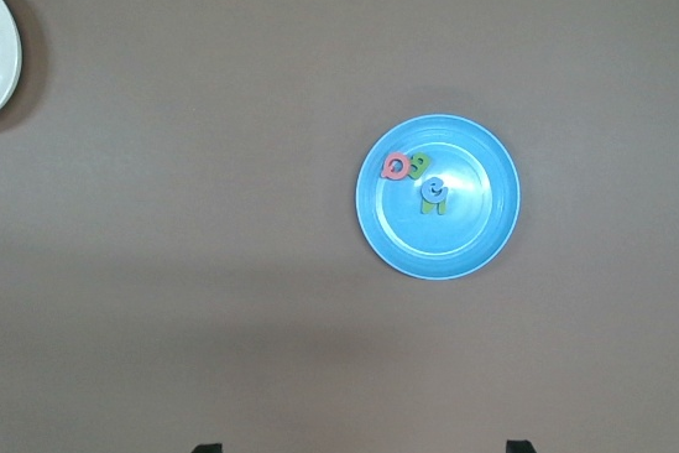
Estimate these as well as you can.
Wider than 11 centimetres? I mean the round mid-blue plate.
a) Yes
b) No

a) Yes

Need depth of the round mid-blue plate from the camera.
a) 28.3 centimetres
b) 58.8 centimetres

b) 58.8 centimetres

